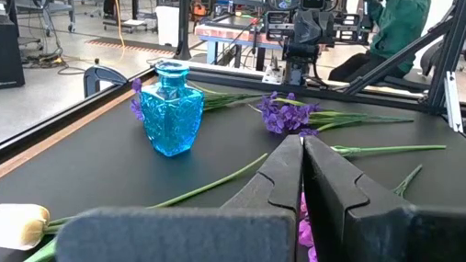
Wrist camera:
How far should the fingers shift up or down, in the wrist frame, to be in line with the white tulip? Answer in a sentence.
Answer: Relative to where the jaws point in the wrist view, the white tulip is 14.3 cm down.
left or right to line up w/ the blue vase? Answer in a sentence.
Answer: To grasp the blue vase, the jaws have to slide left.
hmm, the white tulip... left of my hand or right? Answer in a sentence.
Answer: Measured against the claw, the white tulip lies left.
